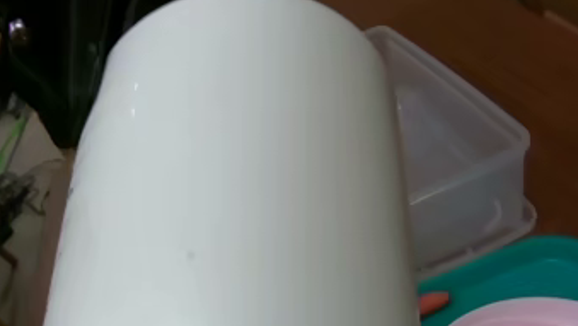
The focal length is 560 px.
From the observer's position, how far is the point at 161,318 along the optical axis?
6.8 cm

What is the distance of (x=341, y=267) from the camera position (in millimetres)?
78

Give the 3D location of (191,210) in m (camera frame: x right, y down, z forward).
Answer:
(-0.014, 0.007, 0.076)

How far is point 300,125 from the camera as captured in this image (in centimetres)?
8.8

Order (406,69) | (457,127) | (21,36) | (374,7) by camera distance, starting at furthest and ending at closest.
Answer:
(374,7)
(406,69)
(457,127)
(21,36)

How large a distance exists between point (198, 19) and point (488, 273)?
475 mm

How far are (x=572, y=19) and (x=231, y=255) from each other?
0.855m

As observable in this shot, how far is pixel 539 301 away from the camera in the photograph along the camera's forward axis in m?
0.459

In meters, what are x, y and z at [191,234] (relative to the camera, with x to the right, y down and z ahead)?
(-0.013, 0.010, 0.074)

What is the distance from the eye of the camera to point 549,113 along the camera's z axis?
68.1 cm

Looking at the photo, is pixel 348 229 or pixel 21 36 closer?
pixel 348 229

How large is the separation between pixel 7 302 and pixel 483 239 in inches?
85.60

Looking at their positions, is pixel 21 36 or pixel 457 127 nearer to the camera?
pixel 21 36

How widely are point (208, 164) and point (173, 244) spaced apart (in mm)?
14

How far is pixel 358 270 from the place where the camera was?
0.080 m

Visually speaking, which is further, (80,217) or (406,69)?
(406,69)

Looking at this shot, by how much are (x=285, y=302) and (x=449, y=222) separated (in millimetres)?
473

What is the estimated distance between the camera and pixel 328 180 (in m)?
0.085

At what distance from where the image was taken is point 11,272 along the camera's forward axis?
7.671 ft

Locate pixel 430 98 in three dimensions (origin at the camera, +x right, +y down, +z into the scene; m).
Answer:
(0.166, -0.076, 0.688)

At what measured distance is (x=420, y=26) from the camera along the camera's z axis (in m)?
0.957

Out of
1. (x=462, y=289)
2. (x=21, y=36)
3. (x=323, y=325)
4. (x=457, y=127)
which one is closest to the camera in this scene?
(x=323, y=325)

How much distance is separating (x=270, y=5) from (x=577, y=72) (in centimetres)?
72.4
